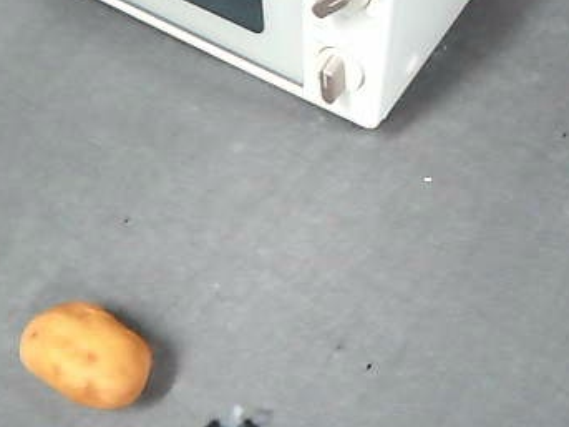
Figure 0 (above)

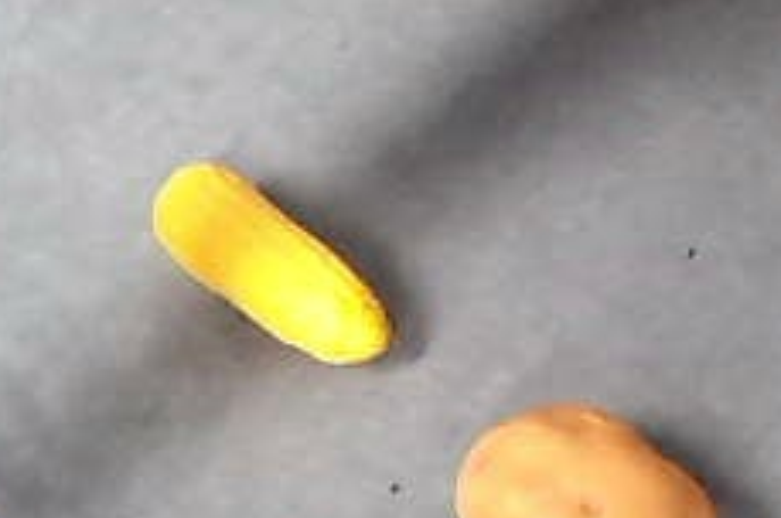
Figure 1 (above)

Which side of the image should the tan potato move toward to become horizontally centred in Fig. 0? Right.
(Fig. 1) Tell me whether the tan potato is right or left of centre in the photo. Right.
